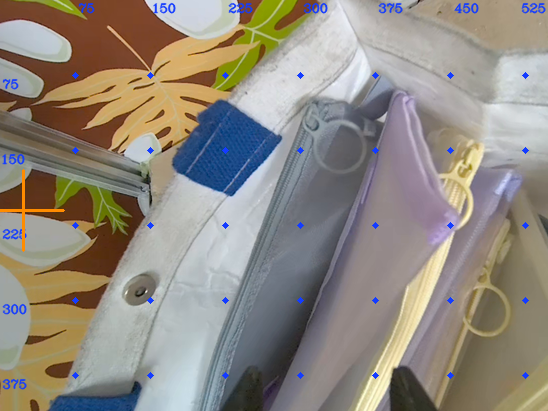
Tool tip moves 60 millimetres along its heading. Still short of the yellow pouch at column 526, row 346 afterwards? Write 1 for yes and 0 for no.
0

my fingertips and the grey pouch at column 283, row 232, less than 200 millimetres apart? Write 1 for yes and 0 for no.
1

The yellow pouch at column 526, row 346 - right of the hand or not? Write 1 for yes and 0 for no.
1

